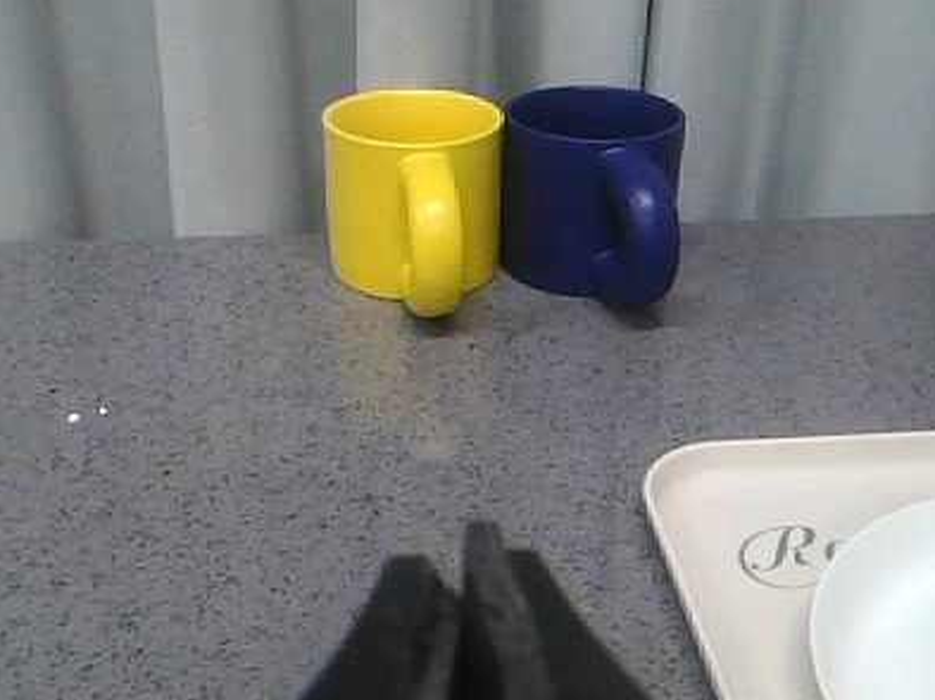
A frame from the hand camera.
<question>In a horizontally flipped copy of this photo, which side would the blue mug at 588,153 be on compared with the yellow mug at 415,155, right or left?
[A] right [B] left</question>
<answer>[B] left</answer>
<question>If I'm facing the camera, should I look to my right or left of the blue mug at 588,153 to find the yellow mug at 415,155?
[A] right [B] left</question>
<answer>[A] right</answer>
